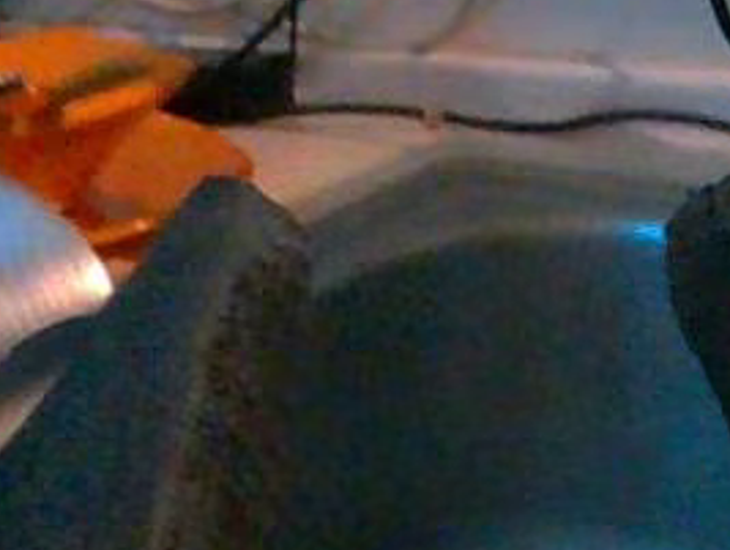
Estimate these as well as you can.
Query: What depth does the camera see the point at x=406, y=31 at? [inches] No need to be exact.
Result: 23 in
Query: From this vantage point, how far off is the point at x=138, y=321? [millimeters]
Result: 79 mm
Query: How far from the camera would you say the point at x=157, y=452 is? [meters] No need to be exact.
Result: 0.07 m
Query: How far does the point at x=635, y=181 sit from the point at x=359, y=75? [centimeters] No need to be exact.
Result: 19 cm
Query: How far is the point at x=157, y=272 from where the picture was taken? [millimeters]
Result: 86 mm
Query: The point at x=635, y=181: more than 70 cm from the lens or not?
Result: no
